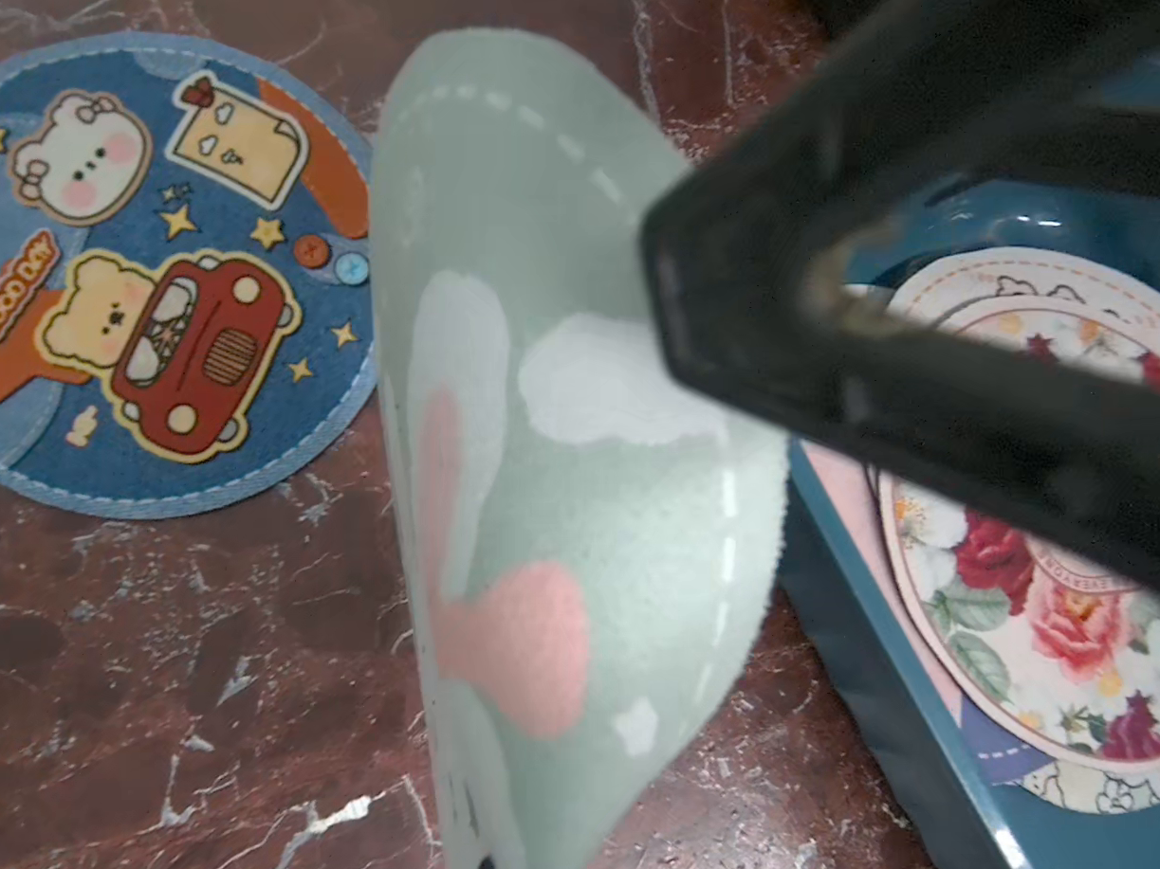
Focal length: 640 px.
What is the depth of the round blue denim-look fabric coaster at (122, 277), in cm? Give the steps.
True size ≈ 18.3 cm
Opposite edges: (119, 34), (129, 517)
Size in the image = √((129 - 119)² + (517 - 34)²) = 483 px
Depth = focal length · true size / size in the image = 640 · 18.3 / 483 = 24.2 cm
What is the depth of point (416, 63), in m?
0.08
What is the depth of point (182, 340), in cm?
23.5
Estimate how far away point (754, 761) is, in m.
0.24
